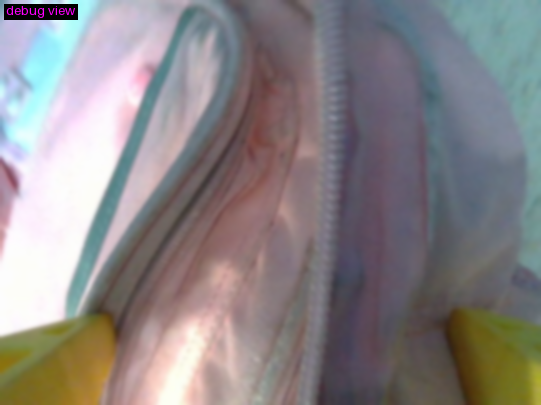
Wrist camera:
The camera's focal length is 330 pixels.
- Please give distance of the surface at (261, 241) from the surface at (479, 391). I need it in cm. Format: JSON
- {"result_cm": 6.3}
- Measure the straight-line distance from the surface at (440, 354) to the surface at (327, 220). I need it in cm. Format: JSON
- {"result_cm": 4.8}
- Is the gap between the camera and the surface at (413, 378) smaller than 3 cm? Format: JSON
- {"result": false}
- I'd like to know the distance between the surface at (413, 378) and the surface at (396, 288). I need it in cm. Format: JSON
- {"result_cm": 2.4}
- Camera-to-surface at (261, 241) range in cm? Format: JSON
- {"result_cm": 8.7}
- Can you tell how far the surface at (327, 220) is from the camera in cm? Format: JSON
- {"result_cm": 7.7}
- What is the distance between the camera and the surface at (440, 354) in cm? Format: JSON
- {"result_cm": 8.6}
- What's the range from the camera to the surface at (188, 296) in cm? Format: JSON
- {"result_cm": 9.3}
